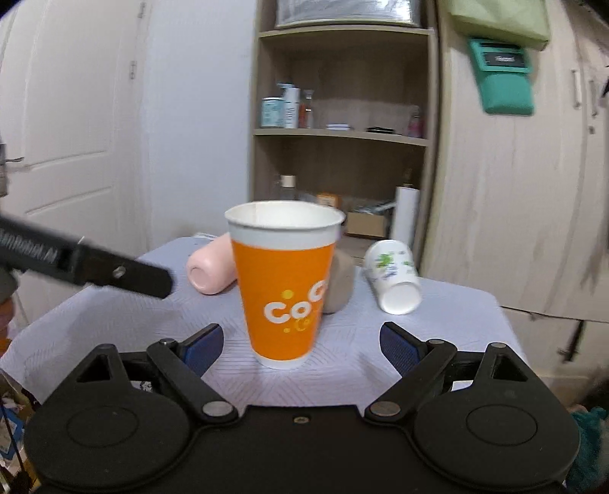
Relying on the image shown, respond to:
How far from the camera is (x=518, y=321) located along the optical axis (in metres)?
0.575

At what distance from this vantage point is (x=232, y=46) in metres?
0.952

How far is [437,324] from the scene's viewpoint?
31.2cm

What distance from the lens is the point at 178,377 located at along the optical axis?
0.067 meters

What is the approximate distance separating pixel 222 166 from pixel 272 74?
55.0 cm

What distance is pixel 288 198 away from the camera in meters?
0.911

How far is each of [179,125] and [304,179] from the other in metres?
0.727

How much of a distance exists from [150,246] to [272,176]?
999 millimetres

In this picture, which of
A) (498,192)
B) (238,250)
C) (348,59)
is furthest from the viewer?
(348,59)

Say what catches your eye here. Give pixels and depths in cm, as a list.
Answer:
- white floral cup (392, 281): 31.4 cm

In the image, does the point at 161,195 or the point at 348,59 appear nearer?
the point at 348,59

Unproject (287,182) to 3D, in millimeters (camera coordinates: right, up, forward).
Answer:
(-42, 256, 875)

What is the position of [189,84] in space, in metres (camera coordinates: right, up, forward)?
(-0.528, 0.849, 1.079)

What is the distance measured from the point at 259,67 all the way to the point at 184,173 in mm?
768

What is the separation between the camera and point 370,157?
2.936ft

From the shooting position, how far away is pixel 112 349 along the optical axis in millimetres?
76

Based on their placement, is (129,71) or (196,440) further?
(129,71)

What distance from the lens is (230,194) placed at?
122.1 centimetres
